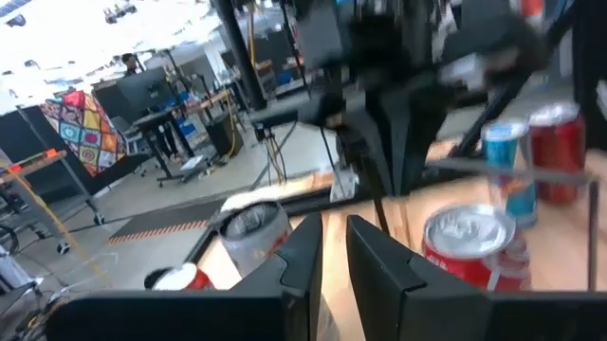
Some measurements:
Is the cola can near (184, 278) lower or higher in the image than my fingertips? lower
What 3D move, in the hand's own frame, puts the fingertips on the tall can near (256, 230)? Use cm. left 4.8 cm; down 6.5 cm; forward 10.8 cm
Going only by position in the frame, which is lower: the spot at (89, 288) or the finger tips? the spot at (89, 288)
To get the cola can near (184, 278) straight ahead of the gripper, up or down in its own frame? down
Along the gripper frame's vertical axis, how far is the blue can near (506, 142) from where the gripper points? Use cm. down 3.3 cm
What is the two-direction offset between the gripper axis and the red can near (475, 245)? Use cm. right 9.3 cm; down 5.0 cm
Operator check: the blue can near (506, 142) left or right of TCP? right
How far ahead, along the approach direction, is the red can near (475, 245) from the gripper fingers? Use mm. 64 mm
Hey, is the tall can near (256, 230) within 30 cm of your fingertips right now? yes
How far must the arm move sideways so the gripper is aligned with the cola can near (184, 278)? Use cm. left 15.1 cm
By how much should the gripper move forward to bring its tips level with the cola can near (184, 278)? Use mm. 193 mm
